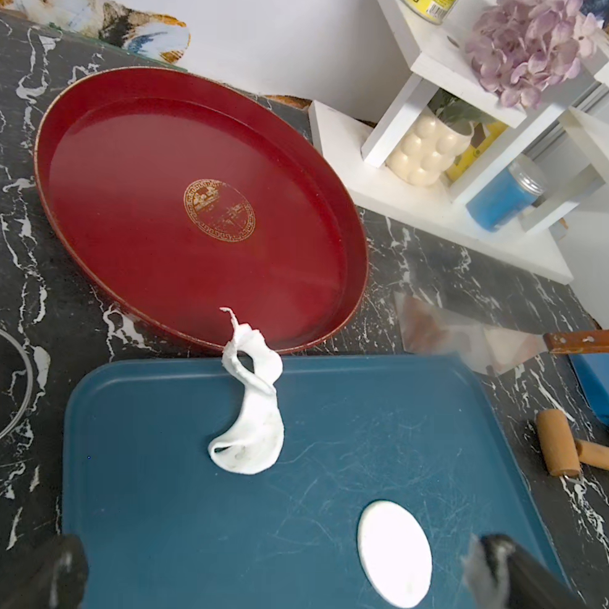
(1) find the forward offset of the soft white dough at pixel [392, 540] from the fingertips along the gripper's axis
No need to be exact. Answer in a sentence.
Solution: The gripper's remaining advance to be level with the soft white dough at pixel [392, 540] is 140mm.
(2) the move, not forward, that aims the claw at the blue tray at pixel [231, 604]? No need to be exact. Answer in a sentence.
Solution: To line the gripper up with the blue tray at pixel [231, 604], it should move 30mm left and 156mm down.
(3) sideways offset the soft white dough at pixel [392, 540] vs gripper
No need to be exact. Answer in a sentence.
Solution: For the fingers to line up with the soft white dough at pixel [392, 540], the hand should shift 80mm right.
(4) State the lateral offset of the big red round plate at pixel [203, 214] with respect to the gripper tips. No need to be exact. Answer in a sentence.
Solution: Laterally, the big red round plate lies away from the gripper tips by 73mm left.
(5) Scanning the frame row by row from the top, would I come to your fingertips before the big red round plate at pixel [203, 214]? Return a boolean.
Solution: False.
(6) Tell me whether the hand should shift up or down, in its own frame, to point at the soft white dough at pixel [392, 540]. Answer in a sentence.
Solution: In the gripper's frame, pointing straight at the soft white dough at pixel [392, 540] requires the gripper to move down.
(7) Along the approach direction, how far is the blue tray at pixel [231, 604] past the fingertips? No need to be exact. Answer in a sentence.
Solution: Ignoring sideways offset, the blue tray at pixel [231, 604] is ahead of the fingertips along the tool axis by 82mm.
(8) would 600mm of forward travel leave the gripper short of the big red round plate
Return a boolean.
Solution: false
